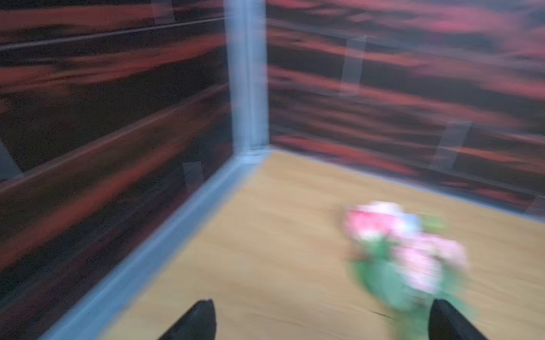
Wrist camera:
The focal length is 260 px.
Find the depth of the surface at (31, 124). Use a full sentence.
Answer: The distance from the camera to the surface at (31, 124) comes out to 32.3 centimeters.
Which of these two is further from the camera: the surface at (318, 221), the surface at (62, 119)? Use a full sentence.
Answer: Seen from the camera, of the surface at (318, 221) and the surface at (62, 119) the further one is the surface at (318, 221).
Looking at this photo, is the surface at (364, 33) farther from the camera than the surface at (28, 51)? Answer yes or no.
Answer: Yes
